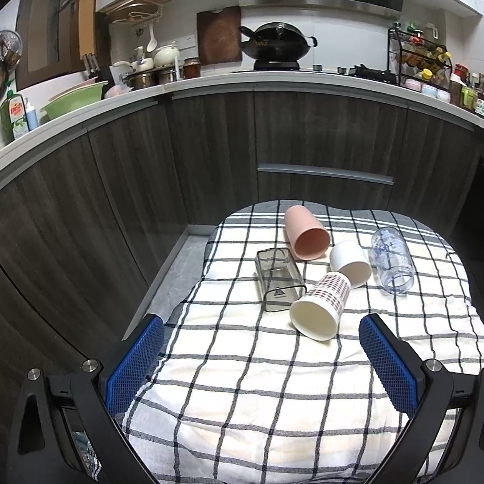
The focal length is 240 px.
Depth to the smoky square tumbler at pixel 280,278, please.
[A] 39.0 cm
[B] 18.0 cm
A
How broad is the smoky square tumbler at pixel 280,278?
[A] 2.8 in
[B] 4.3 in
A
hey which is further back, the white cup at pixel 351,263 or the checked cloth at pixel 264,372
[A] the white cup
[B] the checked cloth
A
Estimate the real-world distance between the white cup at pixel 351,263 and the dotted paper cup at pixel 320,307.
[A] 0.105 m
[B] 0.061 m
A
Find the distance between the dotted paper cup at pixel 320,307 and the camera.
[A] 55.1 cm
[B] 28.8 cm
B
